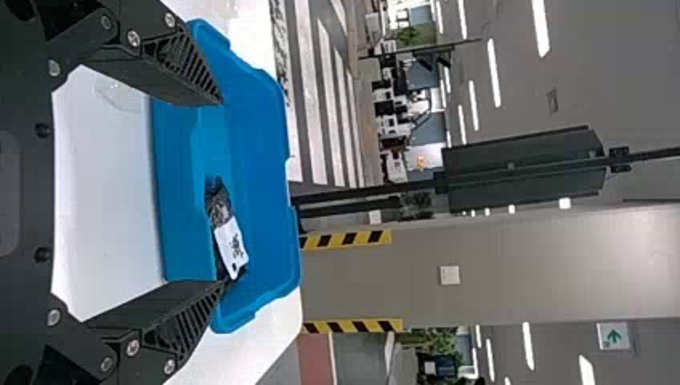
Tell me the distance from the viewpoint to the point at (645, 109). 8.4 feet.
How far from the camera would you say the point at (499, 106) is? 20.7 feet.
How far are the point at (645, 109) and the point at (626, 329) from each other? 5.9 feet.
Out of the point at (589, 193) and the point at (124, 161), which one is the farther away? The point at (589, 193).
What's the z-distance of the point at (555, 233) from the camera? 7.4 feet.
